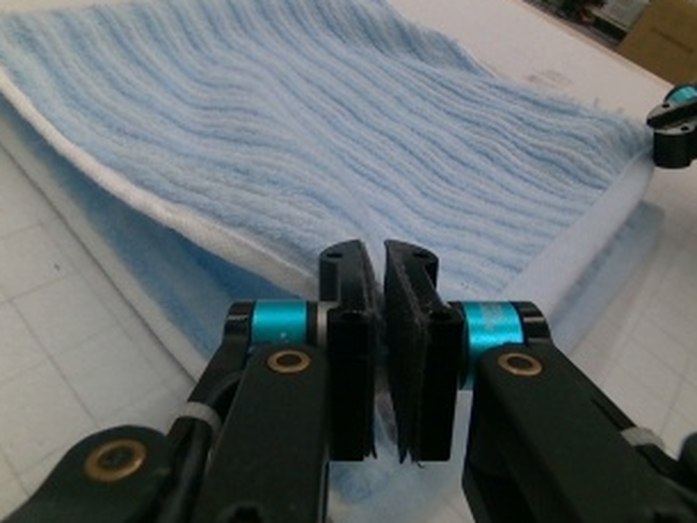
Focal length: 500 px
Input: Looking at this photo, what's the depth of the surface at (501, 373)?
Options: 69 mm | 38 mm
Output: 69 mm
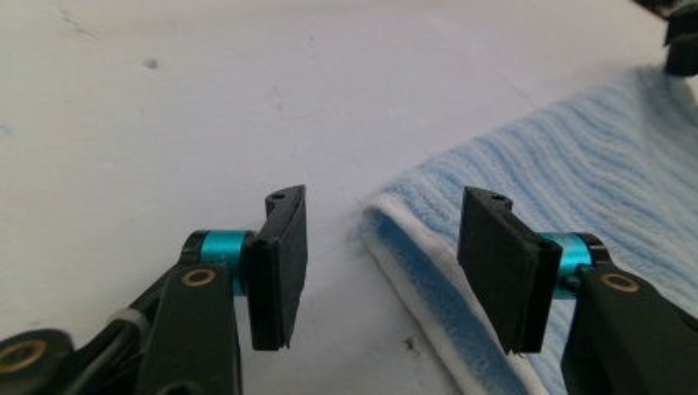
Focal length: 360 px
Input: Looking at this photo, what's the depth of the surface at (247, 162)?
Options: 139 mm | 63 mm | 13 mm | 29 mm
Output: 139 mm
